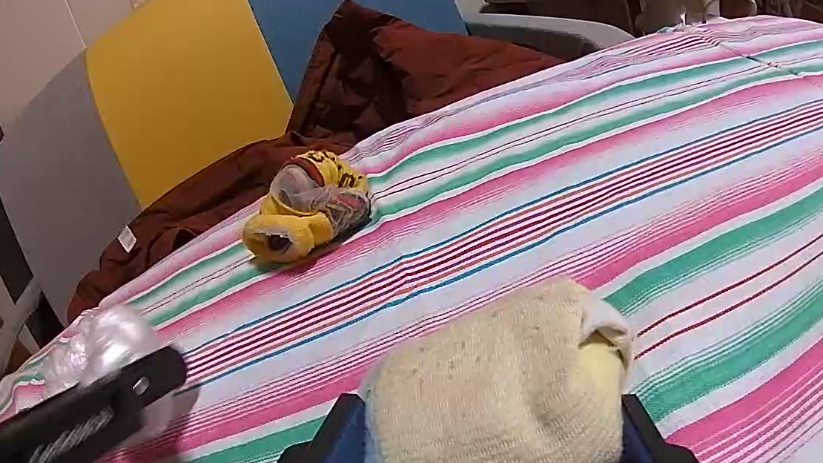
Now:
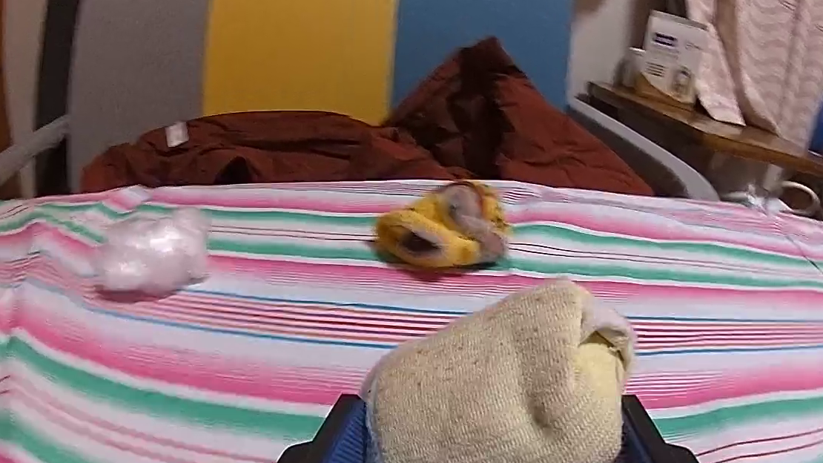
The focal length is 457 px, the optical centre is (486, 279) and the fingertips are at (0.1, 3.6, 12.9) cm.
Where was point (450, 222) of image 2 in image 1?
[288, 207]
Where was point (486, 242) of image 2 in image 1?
[339, 206]
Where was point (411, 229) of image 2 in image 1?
[264, 232]
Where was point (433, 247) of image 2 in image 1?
[285, 239]
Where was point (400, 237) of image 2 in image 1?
[264, 243]
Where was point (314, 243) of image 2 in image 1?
[212, 283]
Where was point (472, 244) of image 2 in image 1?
[320, 216]
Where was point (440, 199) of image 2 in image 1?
[274, 190]
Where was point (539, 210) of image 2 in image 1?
[415, 141]
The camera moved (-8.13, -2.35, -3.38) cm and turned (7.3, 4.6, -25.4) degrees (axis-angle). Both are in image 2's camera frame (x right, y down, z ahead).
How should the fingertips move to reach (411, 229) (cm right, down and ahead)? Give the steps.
Match in image 1: (264, 232)
Lens distortion: too large to triangulate
Estimated depth: about 26.6 cm
Right of the camera = (x - centre x) * depth / focal length = (411 - 486) * 26.6 / 457 = -4.4 cm
Down from the camera = (y - centre y) * depth / focal length = (229 - 279) * 26.6 / 457 = -2.9 cm
From the fingertips = (right, down, depth) - fingertips = (-4.4, -2.9, 26.6) - (0.1, 3.6, 12.9) = (-4.5, -6.5, 13.7) cm
Between the fingers? no
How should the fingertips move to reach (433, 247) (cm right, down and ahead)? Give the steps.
Match in image 1: (285, 239)
Lens distortion: small
With the camera's turn undone = (285, 239) rotated by (-7.3, -4.6, 25.4) degrees = (269, 203)
Disparity in x = 269 - 433 = -164 px
Pixels from centre = 269 - 486 = -217 px
Depth = (focal length * move right - pixels from centre * move ahead) / disparity = (457 * (-8.13) - (-217) * (-3.38)) / (-164) = (-3715.41 - 733.46) / (-164) = -4448.87 / (-164) = 27.1 cm
Right of the camera = (x - centre x) * depth / focal length = (433 - 486) * 27.1 / 457 = -3.1 cm
Down from the camera = (y - centre y) * depth / focal length = (247 - 279) * 27.1 / 457 = -1.9 cm
From the fingertips = (right, down, depth) - fingertips = (-3.1, -1.9, 27.1) - (0.1, 3.6, 12.9) = (-3.2, -5.5, 14.2) cm
Between the fingers? no
